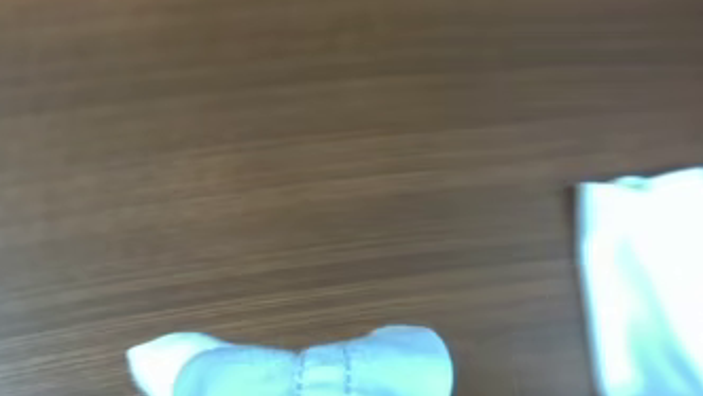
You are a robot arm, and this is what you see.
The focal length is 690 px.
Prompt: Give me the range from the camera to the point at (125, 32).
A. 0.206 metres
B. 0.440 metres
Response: B

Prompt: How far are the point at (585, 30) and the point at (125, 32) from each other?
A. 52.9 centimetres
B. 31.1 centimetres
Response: B

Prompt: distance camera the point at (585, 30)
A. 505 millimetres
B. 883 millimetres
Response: A

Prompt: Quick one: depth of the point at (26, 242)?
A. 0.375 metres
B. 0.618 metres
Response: A

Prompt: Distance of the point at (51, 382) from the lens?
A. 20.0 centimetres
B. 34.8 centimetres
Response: B

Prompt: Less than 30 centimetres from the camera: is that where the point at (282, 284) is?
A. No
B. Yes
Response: A

